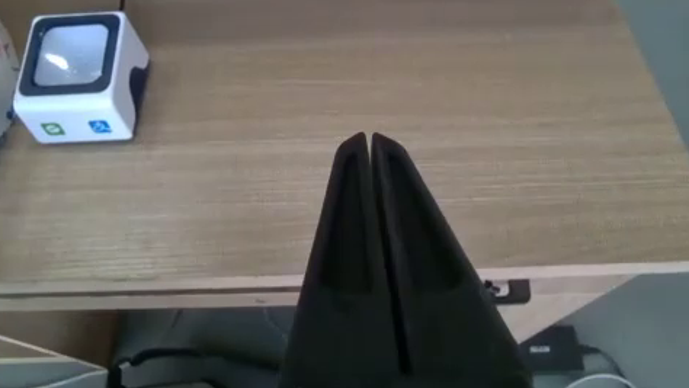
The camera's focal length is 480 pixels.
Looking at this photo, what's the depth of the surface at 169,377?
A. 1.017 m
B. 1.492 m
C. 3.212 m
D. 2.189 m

A. 1.017 m

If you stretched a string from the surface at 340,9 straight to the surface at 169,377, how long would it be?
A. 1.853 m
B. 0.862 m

B. 0.862 m

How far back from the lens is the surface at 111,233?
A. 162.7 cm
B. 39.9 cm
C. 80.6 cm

B. 39.9 cm

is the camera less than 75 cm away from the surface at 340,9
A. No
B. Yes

B. Yes

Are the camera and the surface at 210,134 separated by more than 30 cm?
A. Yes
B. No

A. Yes

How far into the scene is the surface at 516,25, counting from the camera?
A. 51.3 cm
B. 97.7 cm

A. 51.3 cm

